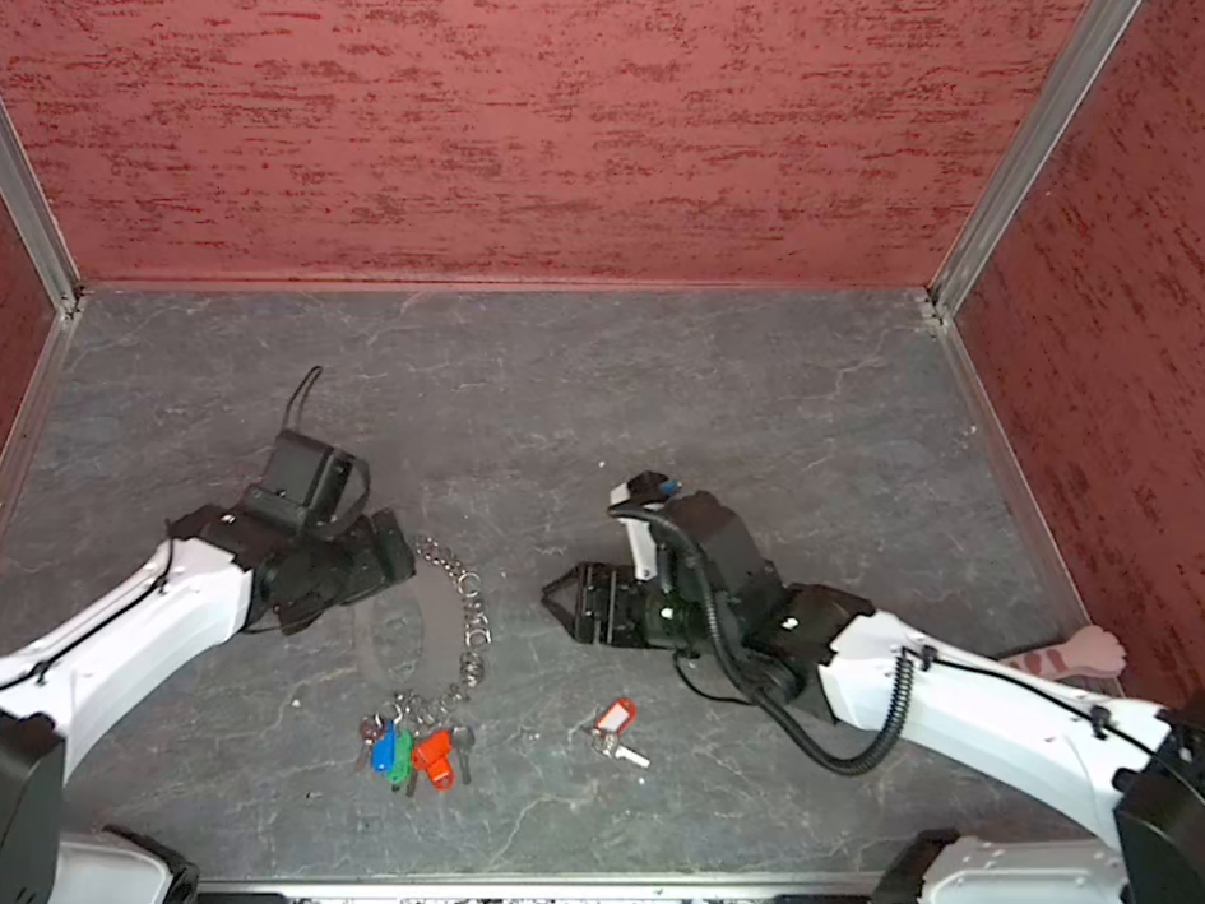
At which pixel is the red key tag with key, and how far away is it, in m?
(619, 717), 0.873 m
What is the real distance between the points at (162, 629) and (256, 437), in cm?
55.8
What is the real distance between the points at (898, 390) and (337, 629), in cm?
73.8
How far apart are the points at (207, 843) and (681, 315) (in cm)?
81.5
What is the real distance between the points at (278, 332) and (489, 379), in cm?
28.4
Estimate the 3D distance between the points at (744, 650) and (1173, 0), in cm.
78.0
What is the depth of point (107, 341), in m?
1.179
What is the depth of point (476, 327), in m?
1.207
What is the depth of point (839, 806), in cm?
82.8
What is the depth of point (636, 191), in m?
1.154
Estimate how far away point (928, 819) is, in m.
0.815
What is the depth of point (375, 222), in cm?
118.5
